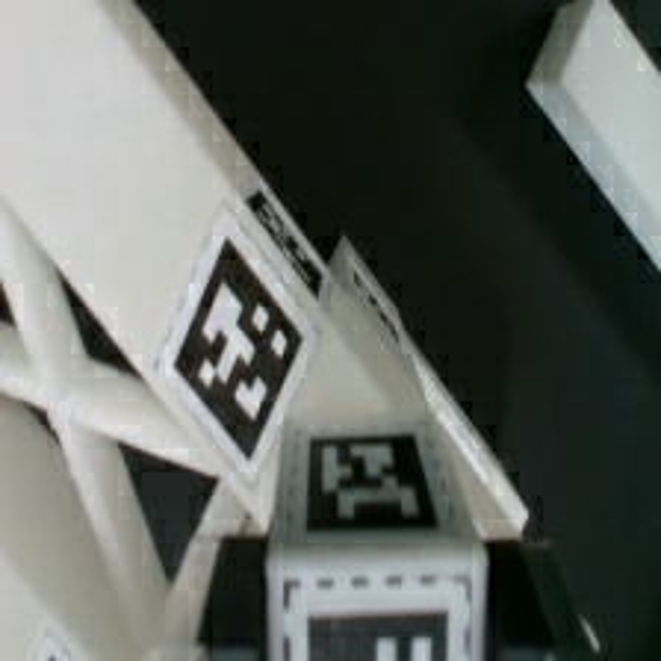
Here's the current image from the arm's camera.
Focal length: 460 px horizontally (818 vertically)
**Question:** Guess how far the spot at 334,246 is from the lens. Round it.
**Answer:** Approximately 19 cm.

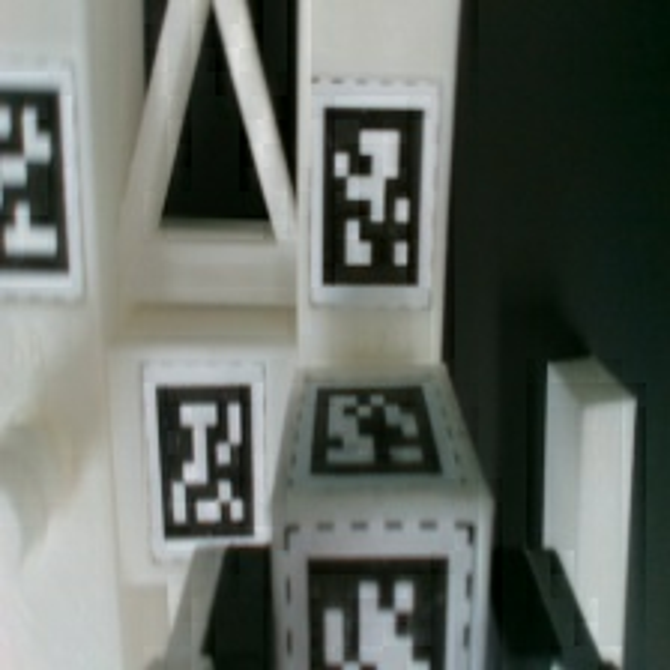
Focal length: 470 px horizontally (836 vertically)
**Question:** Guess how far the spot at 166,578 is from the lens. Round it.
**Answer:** Approximately 10 cm.

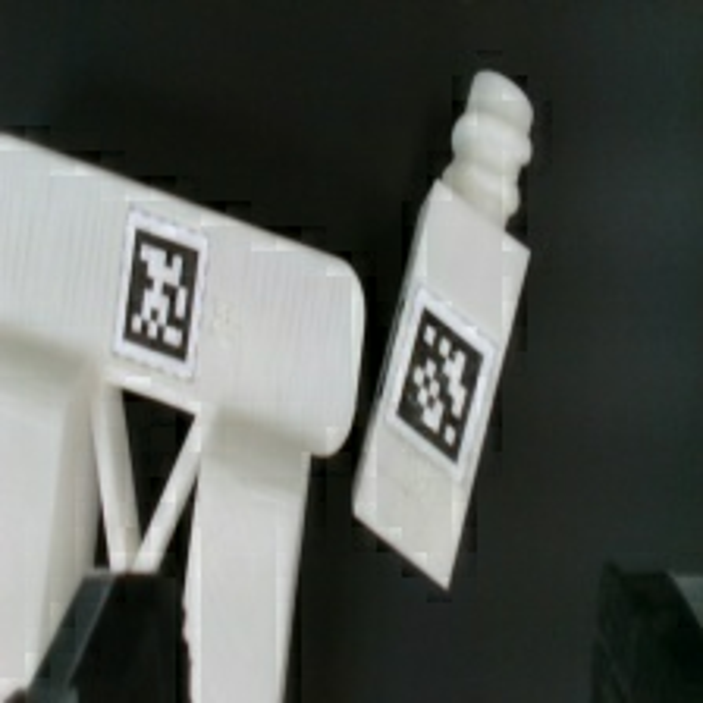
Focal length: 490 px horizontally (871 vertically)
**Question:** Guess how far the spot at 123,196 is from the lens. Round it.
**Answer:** Approximately 15 cm.

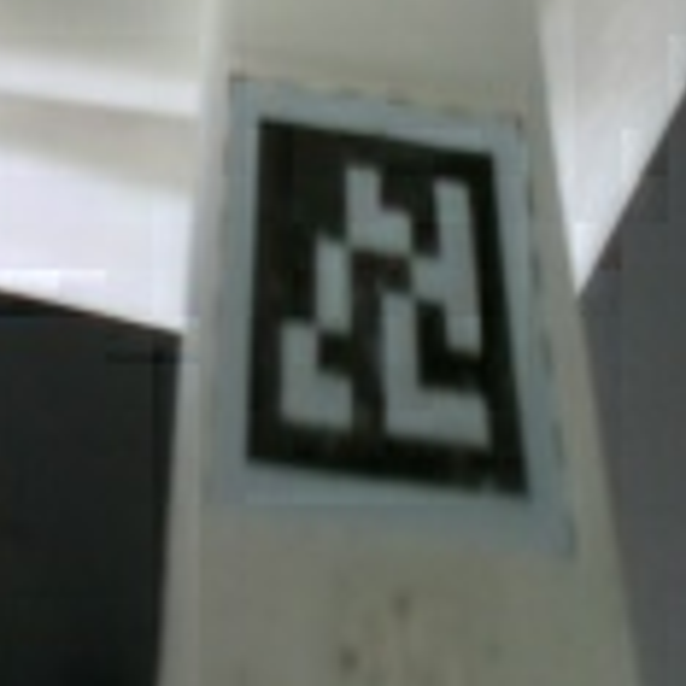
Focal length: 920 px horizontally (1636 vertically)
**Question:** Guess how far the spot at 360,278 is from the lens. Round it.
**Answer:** Approximately 8 cm.

